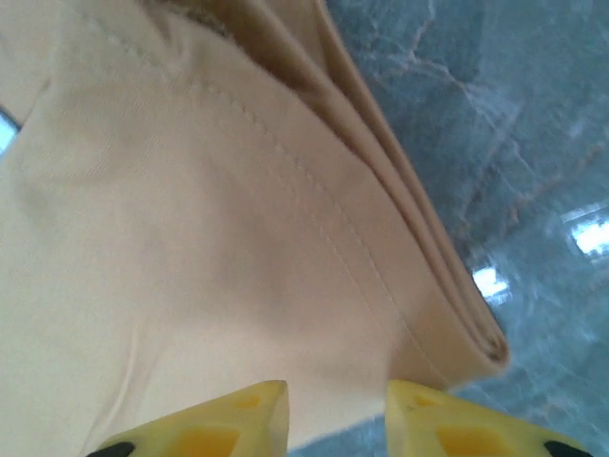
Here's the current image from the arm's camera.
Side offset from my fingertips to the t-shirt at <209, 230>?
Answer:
32 millimetres to the left
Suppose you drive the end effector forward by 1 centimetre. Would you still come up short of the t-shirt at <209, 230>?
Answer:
yes
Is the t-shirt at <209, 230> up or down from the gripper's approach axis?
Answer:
up
